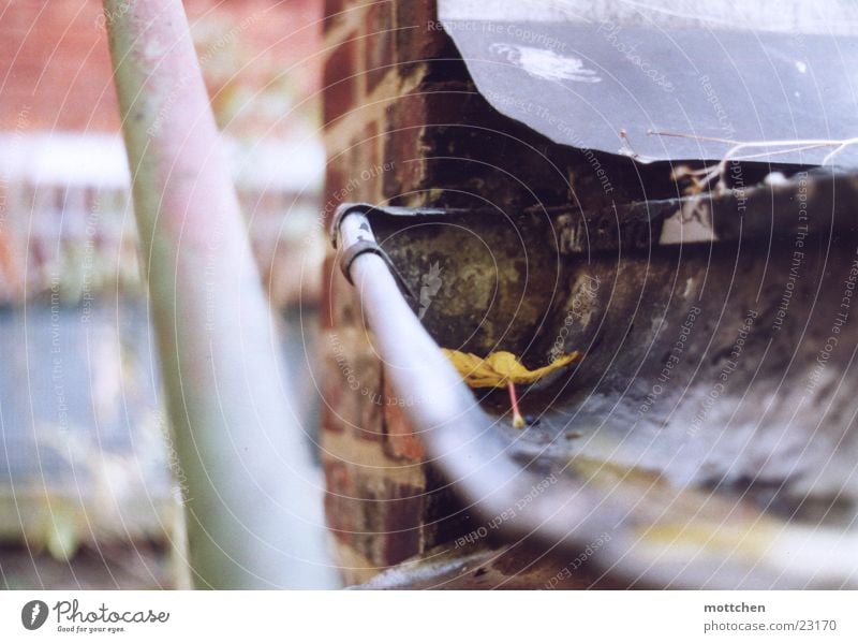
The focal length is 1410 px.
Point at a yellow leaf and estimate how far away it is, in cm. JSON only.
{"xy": [501, 368], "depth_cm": 74.2}
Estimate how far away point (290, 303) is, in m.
0.754
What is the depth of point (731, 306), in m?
0.698
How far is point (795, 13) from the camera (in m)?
0.746
